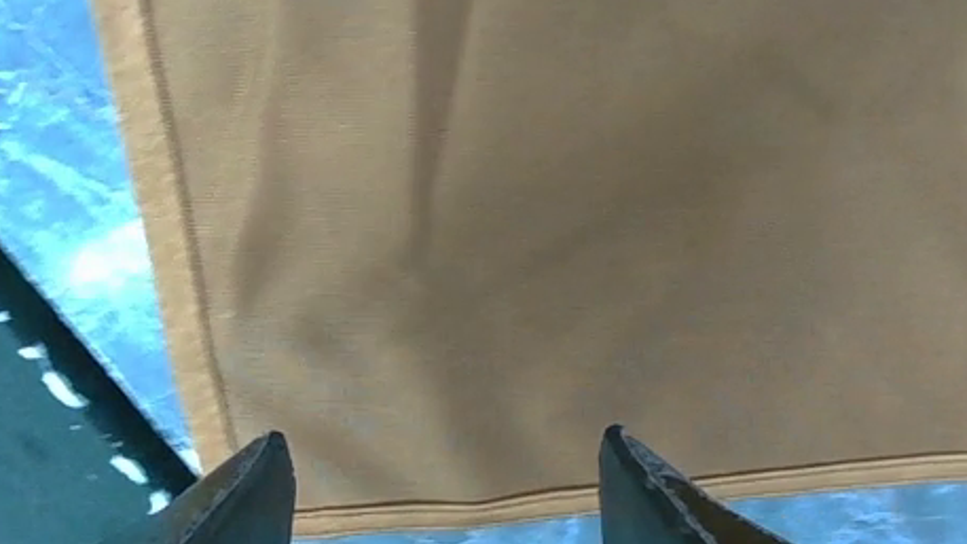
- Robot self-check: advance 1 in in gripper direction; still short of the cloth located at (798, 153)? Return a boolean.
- true
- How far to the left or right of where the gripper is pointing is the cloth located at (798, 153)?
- 6.1 cm to the right
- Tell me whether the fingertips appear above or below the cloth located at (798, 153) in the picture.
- below
